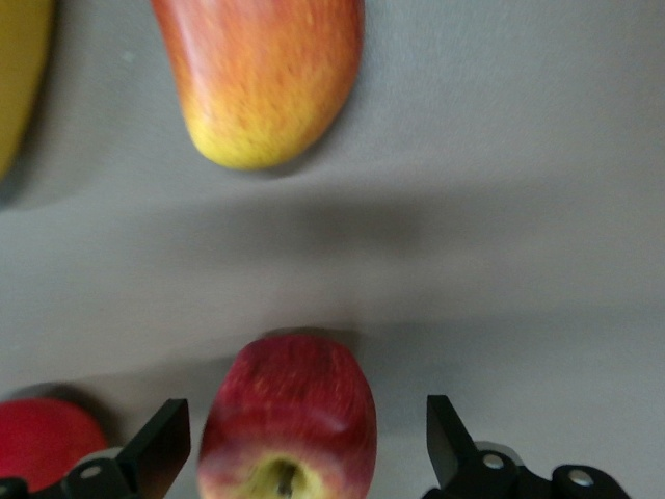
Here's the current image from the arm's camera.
Prompt: Is point (x=84, y=171) less than 3 inches out from the lens?
Response: Nope.

Prompt: Is point (x=278, y=143) or is point (x=155, y=269) the farther one from the camera?
Response: Point (x=155, y=269) is farther.

Prompt: Judging from the image, how far is point (x=61, y=412) from point (x=84, y=171) (inches)? A rough figure will do.
Response: Roughly 4 inches in a straight line.

Prompt: Which is more close to camera, point (x=568, y=101) or point (x=61, y=412)?
Response: Point (x=568, y=101) is nearer.

Prompt: I'd like the distance from the camera to point (x=292, y=183). (Unit: inches) A rough figure will do.
Response: I'd say 6 inches.

Prompt: Please report the distance between the lens and point (x=131, y=159). (Unit: inches) A rough figure will do.
Response: It's about 6 inches away.

Prompt: Distance from point (x=278, y=143) to point (x=131, y=159) (inches)? A rough figure will do.
Response: ~3 inches

